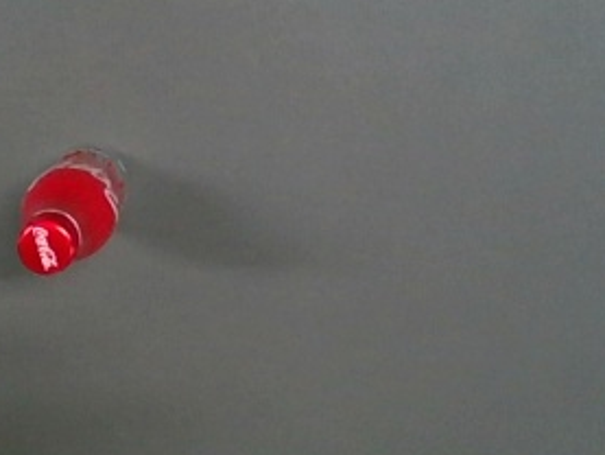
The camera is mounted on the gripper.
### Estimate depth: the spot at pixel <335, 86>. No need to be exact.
Roughly 23 in.

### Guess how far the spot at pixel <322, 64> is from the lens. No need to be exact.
Roughly 23 in.

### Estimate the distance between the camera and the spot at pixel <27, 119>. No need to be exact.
Roughly 22 in.

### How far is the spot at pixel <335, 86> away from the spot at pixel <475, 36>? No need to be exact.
Roughly 4 in.

